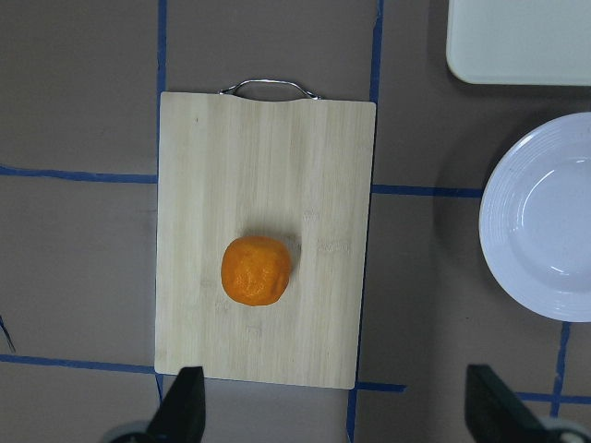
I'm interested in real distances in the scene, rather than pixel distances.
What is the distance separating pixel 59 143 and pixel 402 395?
0.505 metres

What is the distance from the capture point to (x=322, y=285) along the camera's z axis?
497mm

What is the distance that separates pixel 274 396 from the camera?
0.524m

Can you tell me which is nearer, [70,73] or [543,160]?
[543,160]

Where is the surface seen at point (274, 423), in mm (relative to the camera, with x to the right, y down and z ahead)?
(-31, 251, 529)

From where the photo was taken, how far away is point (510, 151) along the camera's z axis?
0.444 m

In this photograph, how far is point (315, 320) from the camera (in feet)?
1.650

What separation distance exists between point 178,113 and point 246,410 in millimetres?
365

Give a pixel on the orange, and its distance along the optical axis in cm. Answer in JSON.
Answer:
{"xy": [256, 269], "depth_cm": 43.5}

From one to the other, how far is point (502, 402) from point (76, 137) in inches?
20.26

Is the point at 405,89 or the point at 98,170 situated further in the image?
the point at 98,170

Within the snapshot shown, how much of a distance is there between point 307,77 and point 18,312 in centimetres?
45.5

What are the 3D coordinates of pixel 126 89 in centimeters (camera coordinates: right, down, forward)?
(-19.8, -14.9, 48.6)

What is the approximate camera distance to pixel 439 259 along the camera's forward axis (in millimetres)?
492

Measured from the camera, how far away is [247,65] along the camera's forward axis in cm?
47.5

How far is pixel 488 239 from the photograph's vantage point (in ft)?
1.507

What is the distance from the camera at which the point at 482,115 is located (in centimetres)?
46.9
